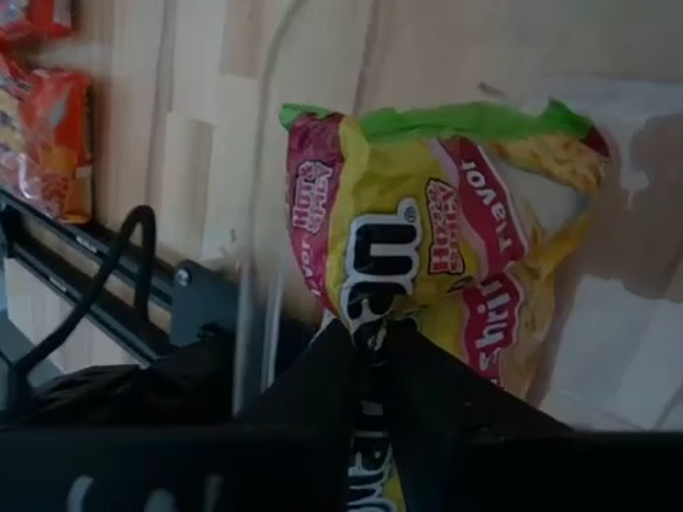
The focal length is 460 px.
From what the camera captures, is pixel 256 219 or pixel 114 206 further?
pixel 114 206

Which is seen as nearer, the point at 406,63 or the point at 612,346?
the point at 612,346

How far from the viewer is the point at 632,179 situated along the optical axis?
0.152 meters

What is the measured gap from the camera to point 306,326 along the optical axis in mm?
236

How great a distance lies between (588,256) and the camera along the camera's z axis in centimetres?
16.3

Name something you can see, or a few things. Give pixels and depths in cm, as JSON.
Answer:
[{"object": "green-yellow packet", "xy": [440, 228], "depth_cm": 9.4}]

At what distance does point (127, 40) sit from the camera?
300 millimetres

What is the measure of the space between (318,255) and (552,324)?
119mm

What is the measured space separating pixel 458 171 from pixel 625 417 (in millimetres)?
127

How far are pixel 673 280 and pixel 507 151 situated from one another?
0.084m

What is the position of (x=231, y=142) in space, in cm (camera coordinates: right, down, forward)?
(-6.3, -6.4, 25.9)

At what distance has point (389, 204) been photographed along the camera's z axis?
0.290 ft

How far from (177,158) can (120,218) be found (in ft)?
0.287

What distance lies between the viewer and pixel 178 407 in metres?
0.204

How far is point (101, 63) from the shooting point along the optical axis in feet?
1.054

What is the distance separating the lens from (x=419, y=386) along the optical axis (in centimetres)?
7.3

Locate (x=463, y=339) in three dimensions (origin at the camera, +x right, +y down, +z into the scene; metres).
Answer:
(0.029, 0.020, 0.112)

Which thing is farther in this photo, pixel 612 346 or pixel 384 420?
pixel 612 346
